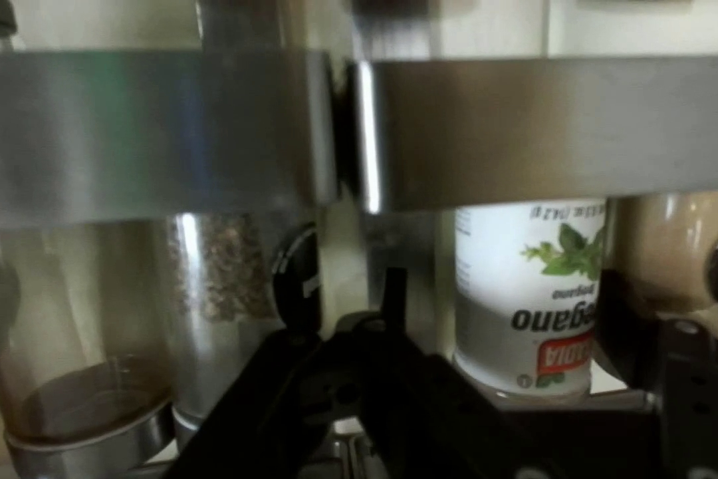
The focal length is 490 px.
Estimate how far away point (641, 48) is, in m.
0.172
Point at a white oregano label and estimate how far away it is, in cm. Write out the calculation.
Location: (528, 243)
Edges: (457, 296), (596, 297)
Apparent size = sqrt((596 - 457)^2 + (297 - 296)^2) = 139 px
Physical size: about 4.0 cm
Depth = focal length * physical size / apparent size = 490 * 4.0 / 139 = 14.1 cm
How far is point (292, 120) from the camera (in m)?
0.077
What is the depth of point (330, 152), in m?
0.082
